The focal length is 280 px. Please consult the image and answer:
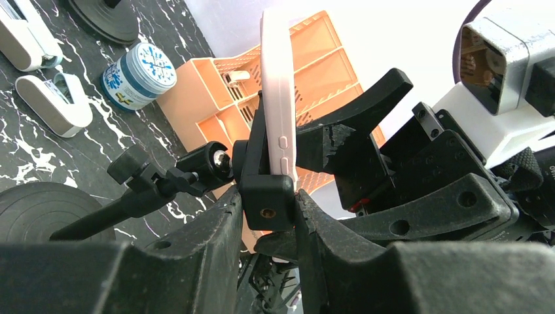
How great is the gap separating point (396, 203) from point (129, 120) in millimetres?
346

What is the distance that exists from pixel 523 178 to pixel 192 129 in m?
0.394

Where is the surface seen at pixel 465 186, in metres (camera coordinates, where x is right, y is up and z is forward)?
(0.091, -0.013, 0.132)

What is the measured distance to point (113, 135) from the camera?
13.69 inches

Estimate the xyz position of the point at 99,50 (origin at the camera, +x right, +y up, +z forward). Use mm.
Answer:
(-235, 149, 382)

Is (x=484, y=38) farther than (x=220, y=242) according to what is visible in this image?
Yes

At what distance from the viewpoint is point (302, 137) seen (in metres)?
0.212

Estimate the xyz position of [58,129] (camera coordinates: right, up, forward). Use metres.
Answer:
(-0.217, 0.031, 0.283)

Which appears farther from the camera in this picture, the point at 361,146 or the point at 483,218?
the point at 361,146

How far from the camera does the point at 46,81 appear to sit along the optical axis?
0.909 feet

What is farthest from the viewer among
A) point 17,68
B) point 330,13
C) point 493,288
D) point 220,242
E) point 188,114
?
point 330,13

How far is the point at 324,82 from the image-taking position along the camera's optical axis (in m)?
0.666

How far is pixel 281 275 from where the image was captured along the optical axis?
54.2 centimetres

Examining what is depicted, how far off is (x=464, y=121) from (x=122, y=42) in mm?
438

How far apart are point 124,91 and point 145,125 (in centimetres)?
6.1

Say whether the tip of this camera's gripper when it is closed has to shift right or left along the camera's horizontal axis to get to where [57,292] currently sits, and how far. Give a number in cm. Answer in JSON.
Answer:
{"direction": "left", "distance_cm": 2.1}

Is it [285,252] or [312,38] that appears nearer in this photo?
[285,252]

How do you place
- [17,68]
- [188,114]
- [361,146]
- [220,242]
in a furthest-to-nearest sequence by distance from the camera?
[188,114]
[17,68]
[361,146]
[220,242]

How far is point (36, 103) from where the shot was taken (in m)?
0.272

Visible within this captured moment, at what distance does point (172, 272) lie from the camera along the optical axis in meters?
0.045

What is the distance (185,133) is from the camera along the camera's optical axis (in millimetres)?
449

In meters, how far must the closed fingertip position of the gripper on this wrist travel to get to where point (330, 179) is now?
0.520

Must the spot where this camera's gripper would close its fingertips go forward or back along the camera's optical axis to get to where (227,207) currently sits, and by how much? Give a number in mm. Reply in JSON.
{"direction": "back", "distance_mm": 39}

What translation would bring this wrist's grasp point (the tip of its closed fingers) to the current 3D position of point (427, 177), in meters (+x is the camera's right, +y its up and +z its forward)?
(0.094, 0.007, 0.018)

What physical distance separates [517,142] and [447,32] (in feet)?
1.805

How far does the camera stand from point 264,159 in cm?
14.0

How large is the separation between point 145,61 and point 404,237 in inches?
13.48
